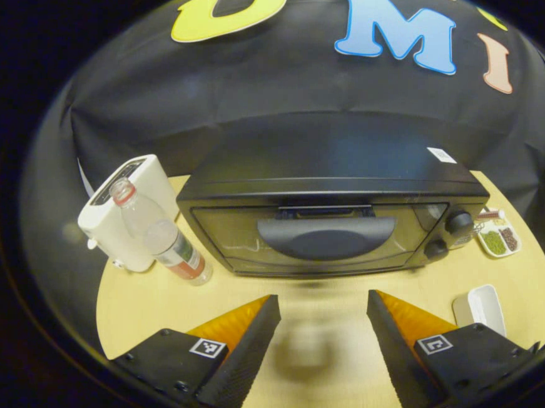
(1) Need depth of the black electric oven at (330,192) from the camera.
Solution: I'd say 5.5 inches.
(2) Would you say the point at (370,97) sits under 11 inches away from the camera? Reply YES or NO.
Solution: NO
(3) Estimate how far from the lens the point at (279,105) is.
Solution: Roughly 18.2 inches.
